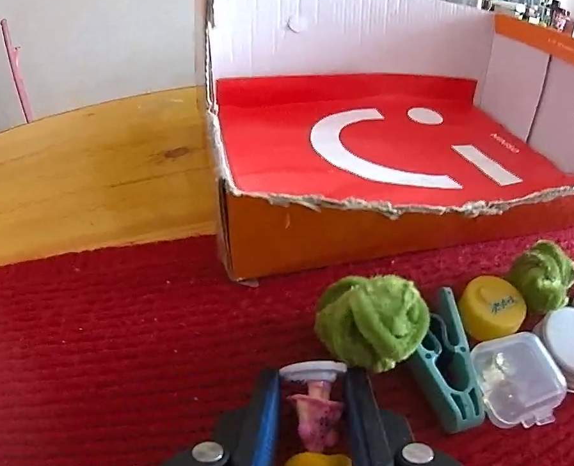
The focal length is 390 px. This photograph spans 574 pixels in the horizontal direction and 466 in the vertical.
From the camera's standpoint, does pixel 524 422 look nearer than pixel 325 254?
Yes

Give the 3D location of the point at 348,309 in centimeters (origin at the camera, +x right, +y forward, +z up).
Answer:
(1.8, 11.3, -2.2)

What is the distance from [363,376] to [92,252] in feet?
0.485

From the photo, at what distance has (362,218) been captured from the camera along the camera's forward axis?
0.146 m

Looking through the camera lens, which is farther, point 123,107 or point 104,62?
point 104,62

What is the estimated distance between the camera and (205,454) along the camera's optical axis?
0.236 feet

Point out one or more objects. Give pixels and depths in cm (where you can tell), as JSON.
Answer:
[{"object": "open orange cardboard box", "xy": [439, 227], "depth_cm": 16.0}, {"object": "teal clip", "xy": [452, 368], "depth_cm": 12.3}, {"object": "clear plastic box", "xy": [519, 378]}, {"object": "yellow cap", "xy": [494, 307], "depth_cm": 14.2}]

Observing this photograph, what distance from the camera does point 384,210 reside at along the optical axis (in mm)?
138

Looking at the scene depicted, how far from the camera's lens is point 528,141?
0.298 metres

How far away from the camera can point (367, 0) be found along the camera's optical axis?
0.290 m

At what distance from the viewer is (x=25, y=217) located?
0.707 feet

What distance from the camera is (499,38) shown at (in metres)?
0.309

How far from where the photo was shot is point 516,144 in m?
0.296

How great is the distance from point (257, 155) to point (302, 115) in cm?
7.8

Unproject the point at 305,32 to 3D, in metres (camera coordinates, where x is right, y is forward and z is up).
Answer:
(0.013, 0.297, 0.168)

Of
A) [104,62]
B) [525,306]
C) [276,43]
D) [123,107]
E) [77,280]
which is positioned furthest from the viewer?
[104,62]

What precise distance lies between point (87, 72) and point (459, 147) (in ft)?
4.028

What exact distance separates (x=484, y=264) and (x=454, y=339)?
0.062m
